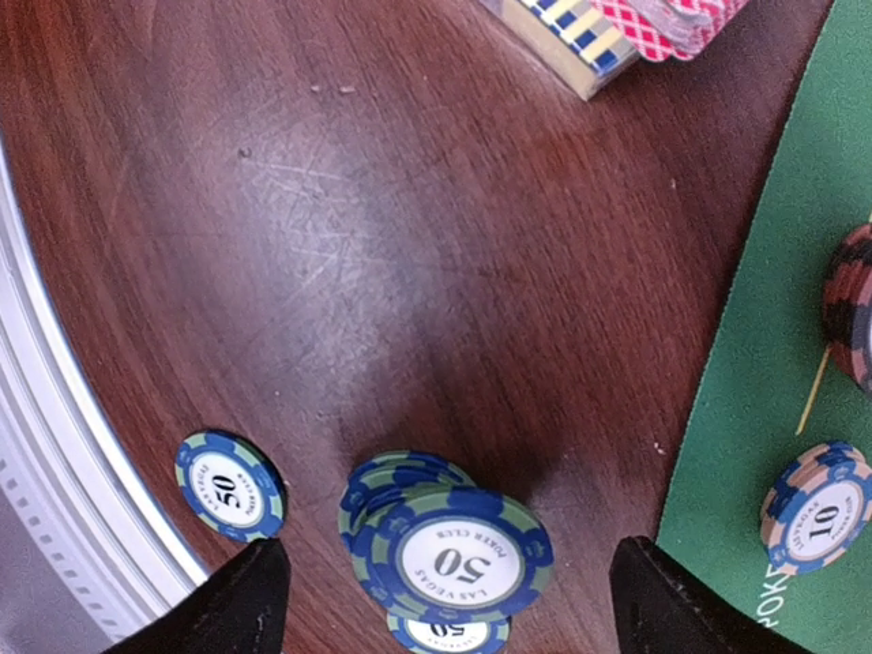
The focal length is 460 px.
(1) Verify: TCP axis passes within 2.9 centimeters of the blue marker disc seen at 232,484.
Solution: Nope.
